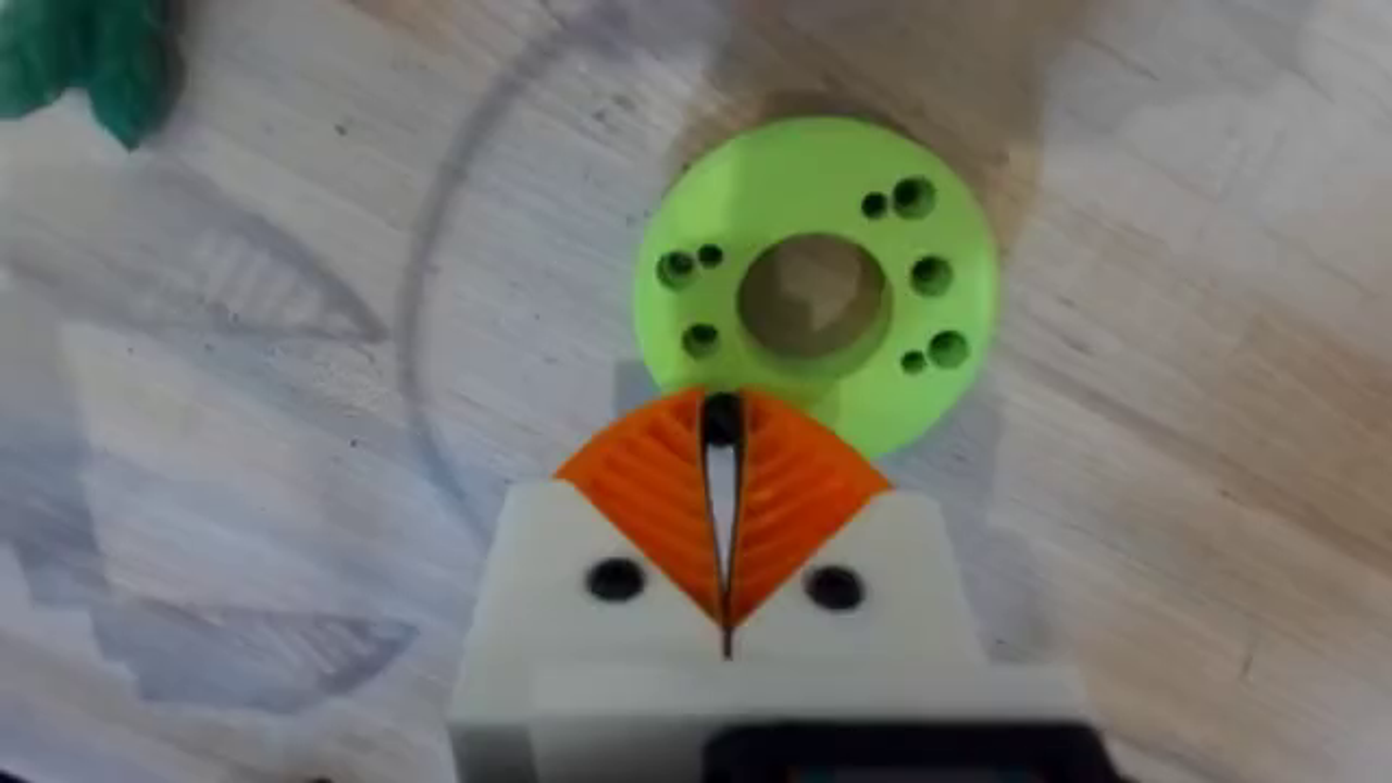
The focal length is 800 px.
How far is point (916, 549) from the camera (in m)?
0.149
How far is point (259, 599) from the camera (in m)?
0.257
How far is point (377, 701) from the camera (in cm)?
26.9
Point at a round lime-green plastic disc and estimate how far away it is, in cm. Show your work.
Pixel: (810, 185)
Edges: (650, 219), (990, 328)
Size in the image = sqrt((990 - 650)^2 + (328 - 219)^2) = 357 px
Physical size ≈ 8.6 cm
Distance from the camera = focal length * physical size / size in the image = 800 * 8.6 / 357 = 19.3 cm
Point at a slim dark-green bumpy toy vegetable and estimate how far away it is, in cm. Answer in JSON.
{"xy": [90, 53], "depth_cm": 18.1}
